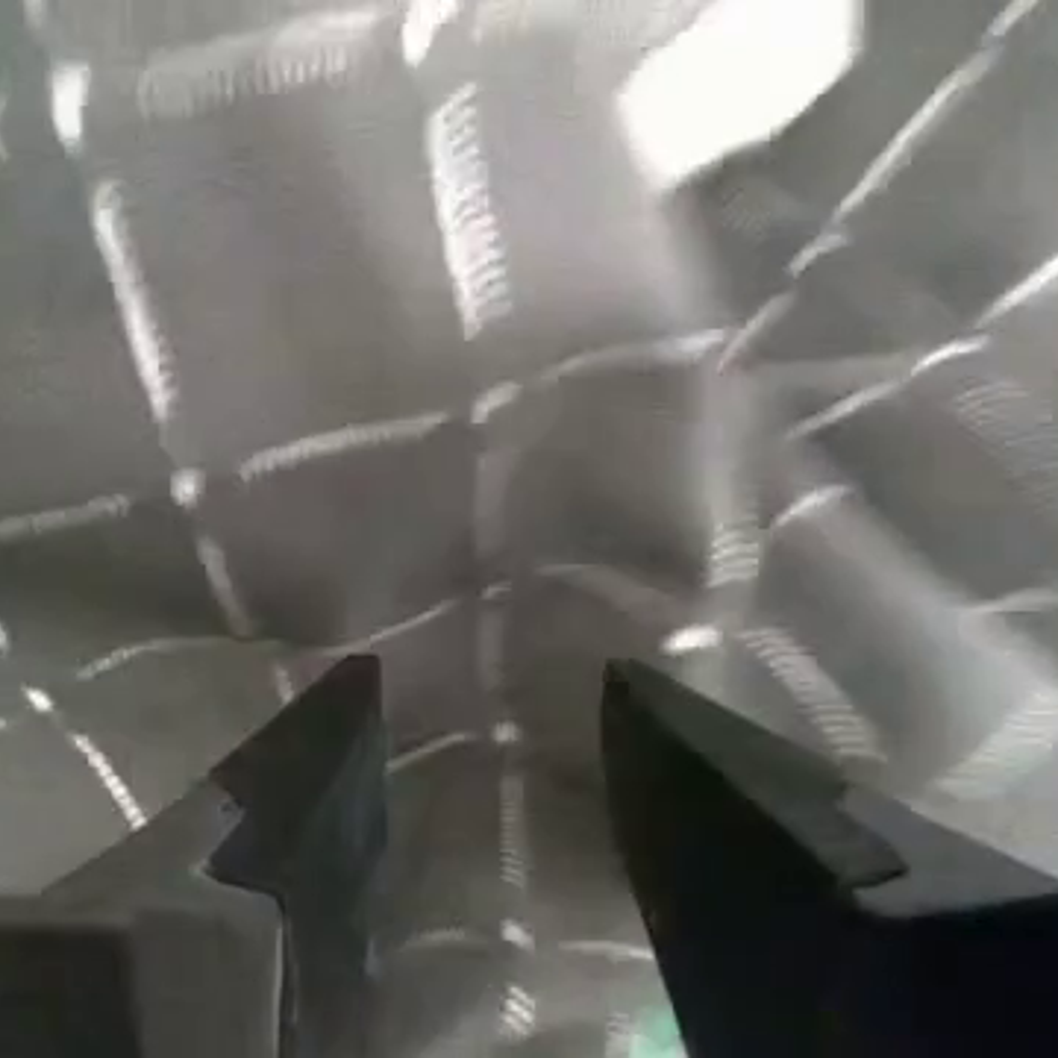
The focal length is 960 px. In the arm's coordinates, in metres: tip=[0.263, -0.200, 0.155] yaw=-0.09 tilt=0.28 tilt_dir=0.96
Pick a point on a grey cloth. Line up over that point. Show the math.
Grey cloth: pixel (89, 357)
Where the gripper would land: (489, 686)
Error right in the image ≈ -0.044 m
Error up in the image ≈ 0.038 m
Image right, in the arm's axes = (cos(yaw), sin(yaw)) = (cos(-0.09), sin(-0.09)) = (0.996, -0.090)
Image up, in the arm's axes = (-sin(yaw), cos(yaw)) = (0.090, 0.996)
Move = error right * image right + error up * image up = -0.044 * (0.996, -0.090) + 0.038 * (0.090, 0.996) = (-0.040, 0.042) m
Target = tip + move = (0.263, -0.200) + (-0.040, 0.042) = (0.223, -0.158) m
Distance to move = sqrt((-0.040)^2 + 0.042^2) = 0.058 m
Lined up before the move (within 0.02 m)? 0.058 >= 0.02, so no
